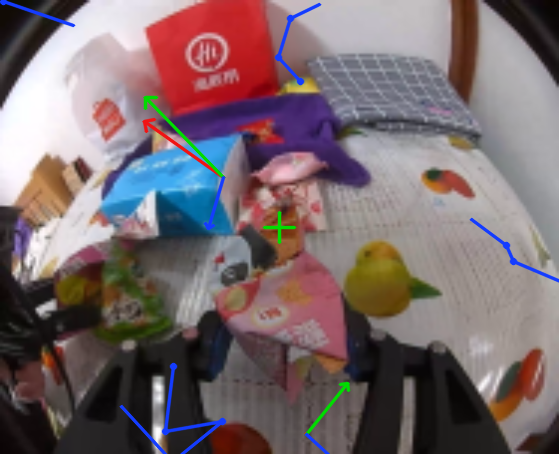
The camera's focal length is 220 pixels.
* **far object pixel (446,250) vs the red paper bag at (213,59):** The red paper bag at (213,59).
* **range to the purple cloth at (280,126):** 30.7 centimeters.
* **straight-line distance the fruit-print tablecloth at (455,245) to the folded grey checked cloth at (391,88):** 34.1 centimeters.
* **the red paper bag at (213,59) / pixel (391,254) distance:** 42.1 centimeters.
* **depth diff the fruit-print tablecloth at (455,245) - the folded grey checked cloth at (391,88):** -15.6 centimeters.
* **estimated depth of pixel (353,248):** 16.7 centimeters.
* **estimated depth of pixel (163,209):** 16.8 centimeters.
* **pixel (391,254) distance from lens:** 15.8 centimeters.
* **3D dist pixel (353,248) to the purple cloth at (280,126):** 23.9 centimeters.
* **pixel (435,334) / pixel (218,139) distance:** 25.2 centimeters.
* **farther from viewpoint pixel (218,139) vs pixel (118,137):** Pixel (118,137).
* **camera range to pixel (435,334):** 11.2 centimeters.
